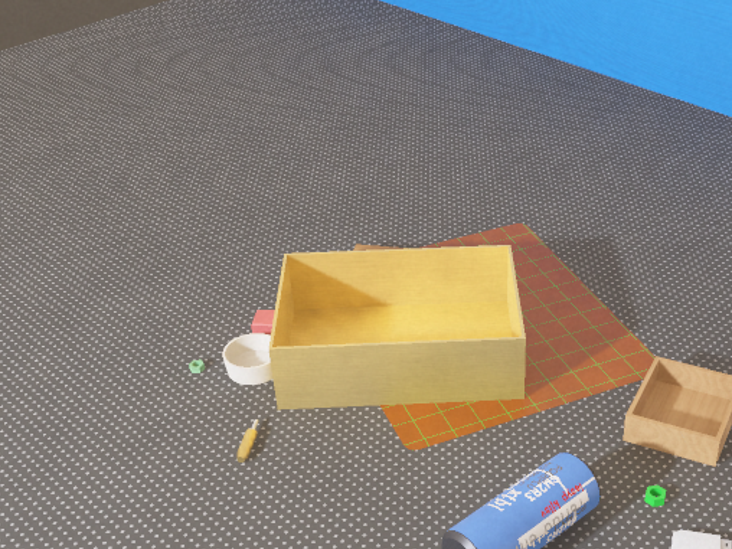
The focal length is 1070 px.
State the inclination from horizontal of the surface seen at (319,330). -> 0 degrees
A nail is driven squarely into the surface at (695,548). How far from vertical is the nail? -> 2 degrees
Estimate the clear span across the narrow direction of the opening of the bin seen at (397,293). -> 0.156 metres
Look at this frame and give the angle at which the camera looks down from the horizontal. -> 33 degrees
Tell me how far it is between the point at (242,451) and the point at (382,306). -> 0.256 metres
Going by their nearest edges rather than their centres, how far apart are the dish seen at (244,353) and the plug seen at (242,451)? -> 0.059 metres
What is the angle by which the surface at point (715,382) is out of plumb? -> 1 degree
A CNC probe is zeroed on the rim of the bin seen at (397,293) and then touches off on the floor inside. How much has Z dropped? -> 0.068 metres
